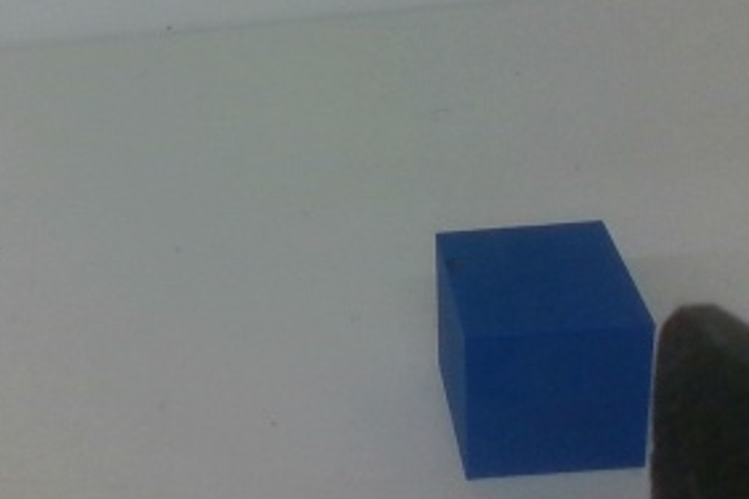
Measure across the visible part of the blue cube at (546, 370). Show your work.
Real size ≈ 7.0 cm
Edge pixels: (537, 227), (554, 471)
Apparent size = √((554 − 537)² + (471 − 227)²) = 245 px
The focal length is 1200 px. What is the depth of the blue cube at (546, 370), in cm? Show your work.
Distance = focal length × real size / apparent size = 1200 × 7.0 / 245 = 34.3 cm
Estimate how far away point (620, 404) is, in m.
0.335
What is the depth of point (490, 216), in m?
0.472
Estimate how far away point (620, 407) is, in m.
0.336
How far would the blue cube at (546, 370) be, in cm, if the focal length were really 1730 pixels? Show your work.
Distance = focal length × real size / apparent size = 1730 × 7.0 / 245 = 49.4 cm
